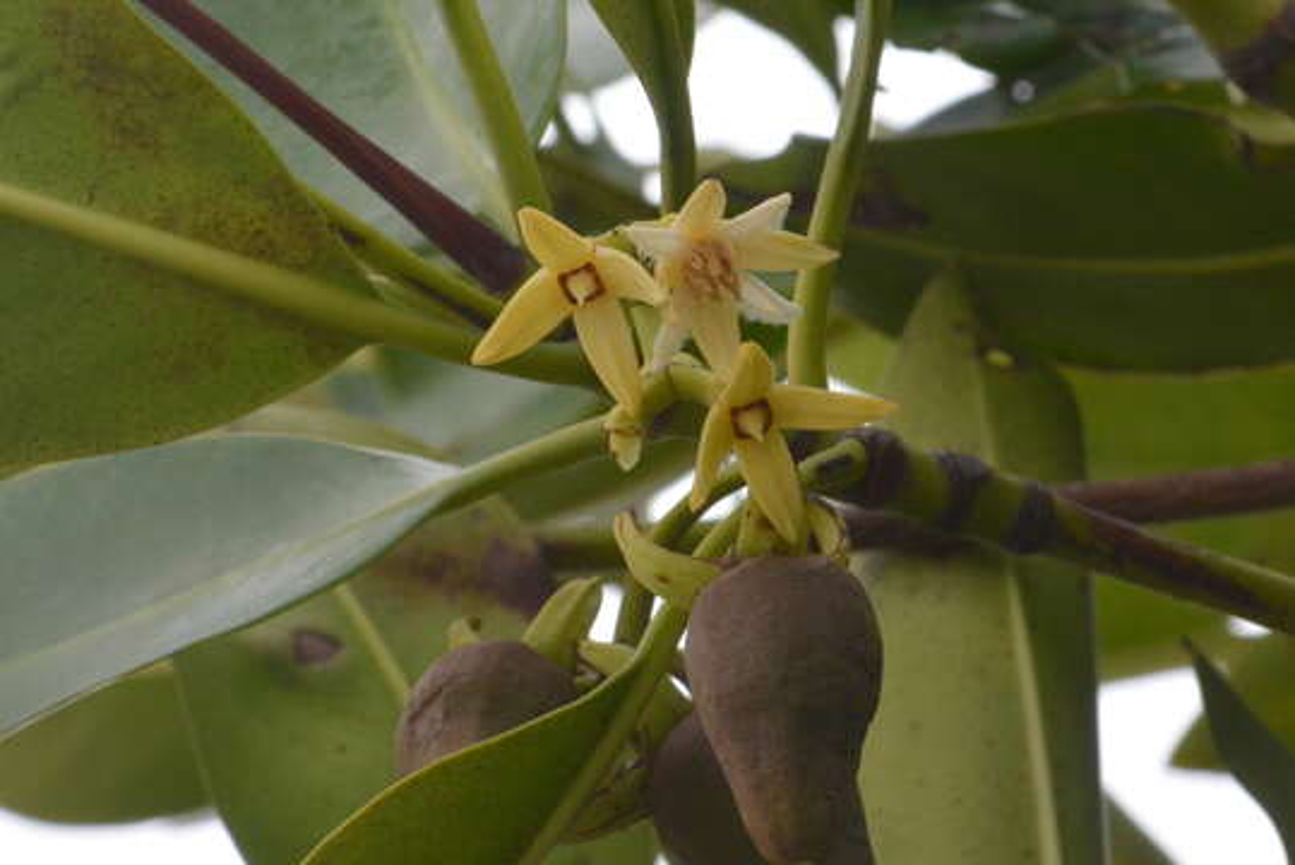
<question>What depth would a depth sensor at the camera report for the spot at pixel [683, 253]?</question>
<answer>Roughly 0.413 m from the viewpoint.</answer>
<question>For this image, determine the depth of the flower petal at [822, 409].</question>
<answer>Maybe 0.411 m.</answer>
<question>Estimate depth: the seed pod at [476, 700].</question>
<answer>0.430 m from the camera.</answer>
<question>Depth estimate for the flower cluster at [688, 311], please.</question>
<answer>I'd estimate 0.413 m.</answer>
